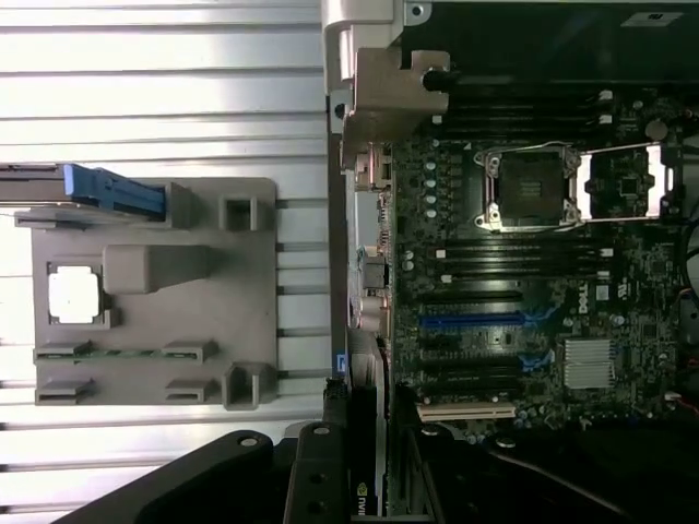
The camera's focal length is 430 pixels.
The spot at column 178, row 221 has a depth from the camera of 366 mm.
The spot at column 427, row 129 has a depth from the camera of 375 mm.
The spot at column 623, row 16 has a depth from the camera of 264 mm.
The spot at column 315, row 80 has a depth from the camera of 390 mm.
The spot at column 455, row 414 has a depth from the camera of 380 mm.
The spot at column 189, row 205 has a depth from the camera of 386 mm.
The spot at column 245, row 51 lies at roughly 387 mm from the camera.
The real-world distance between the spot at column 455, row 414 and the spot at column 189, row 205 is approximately 302 mm.
